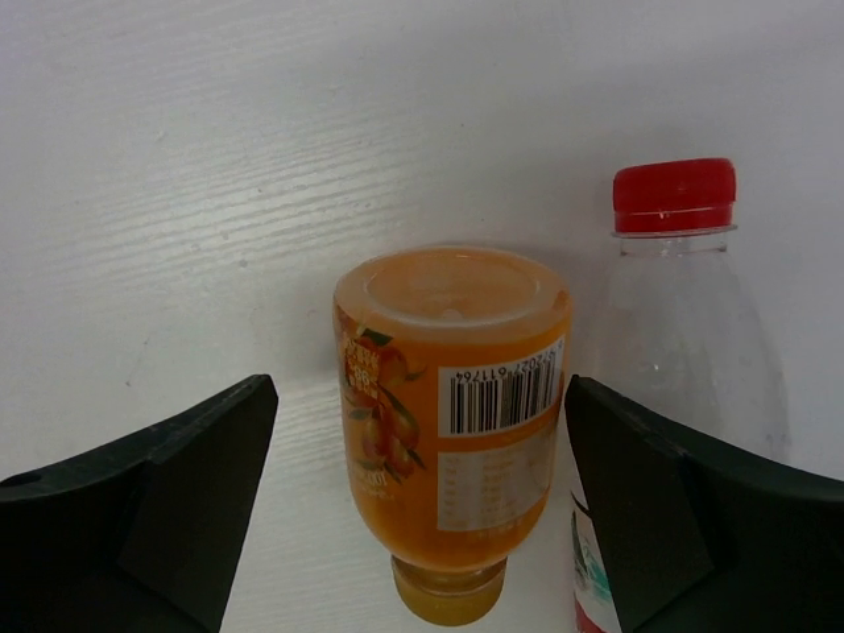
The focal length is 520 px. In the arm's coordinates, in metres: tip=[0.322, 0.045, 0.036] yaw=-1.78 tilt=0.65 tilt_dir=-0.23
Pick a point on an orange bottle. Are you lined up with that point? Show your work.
Orange bottle: pixel (455, 409)
Spot straight below the gripper: (417, 387)
Offset right in the image ~ 0.008 m
Offset up in the image ~ 0.006 m, after correcting for the viewing angle (in raw pixels, the point is below the landing spot)
Image right, in the arm's axes = (cos(yaw), sin(yaw)) = (cos(-1.78), sin(-1.78)) = (-0.208, -0.978)
Image up, in the arm's axes = (-sin(yaw), cos(yaw)) = (0.978, -0.208)
Move = offset right * image right + offset up * image up = 0.008 * (-0.208, -0.978) + 0.006 * (0.978, -0.208) = (0.004, -0.009) m
New position = tip + move = (0.322, 0.045) + (0.004, -0.009) = (0.326, 0.036) m
Distance to move = sqrt(0.004**2 + (-0.009)**2) = 0.010 m
Lined up (within 0.02 m)? 0.010 < 0.02, so yes
